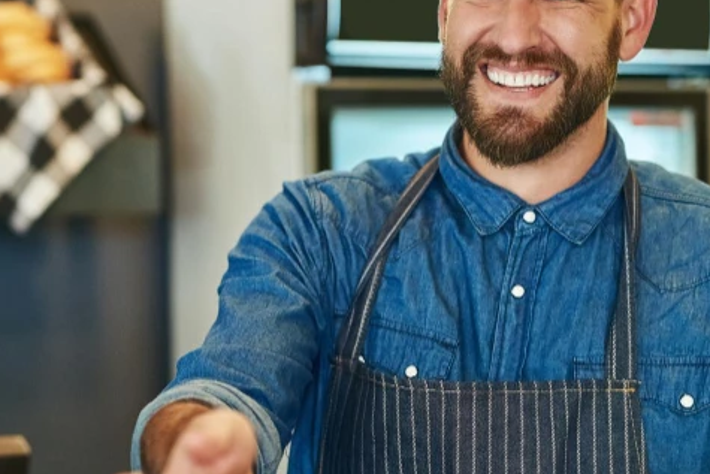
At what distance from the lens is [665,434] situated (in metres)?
1.73

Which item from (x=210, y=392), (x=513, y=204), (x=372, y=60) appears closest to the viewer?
(x=210, y=392)

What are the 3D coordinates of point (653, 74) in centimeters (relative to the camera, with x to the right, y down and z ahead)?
(65, -35, 341)

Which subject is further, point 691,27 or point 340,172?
point 691,27

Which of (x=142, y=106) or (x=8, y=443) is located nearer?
(x=8, y=443)

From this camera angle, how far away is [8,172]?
308 centimetres

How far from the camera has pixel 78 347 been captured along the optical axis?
3.64 meters

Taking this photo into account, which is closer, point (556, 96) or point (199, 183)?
point (556, 96)

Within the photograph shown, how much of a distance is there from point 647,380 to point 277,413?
0.42 meters

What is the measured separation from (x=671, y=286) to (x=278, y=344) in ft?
1.52

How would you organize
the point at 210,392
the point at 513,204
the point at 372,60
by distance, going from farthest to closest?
1. the point at 372,60
2. the point at 513,204
3. the point at 210,392

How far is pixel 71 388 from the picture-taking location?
3.63 m

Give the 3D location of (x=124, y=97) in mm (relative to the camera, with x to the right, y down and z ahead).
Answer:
(-482, -291, 3187)

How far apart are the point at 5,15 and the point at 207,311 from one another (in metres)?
0.79

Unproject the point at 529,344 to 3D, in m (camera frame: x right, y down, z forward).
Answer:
(0.20, 0.12, 1.76)

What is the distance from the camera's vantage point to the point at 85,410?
3.64m

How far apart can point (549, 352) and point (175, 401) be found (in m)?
0.48

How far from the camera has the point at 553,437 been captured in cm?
169

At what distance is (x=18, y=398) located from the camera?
358 cm

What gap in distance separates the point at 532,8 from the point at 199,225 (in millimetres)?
1795

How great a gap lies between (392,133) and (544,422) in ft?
5.18

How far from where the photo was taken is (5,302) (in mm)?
3566

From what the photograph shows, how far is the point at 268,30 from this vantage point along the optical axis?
124 inches
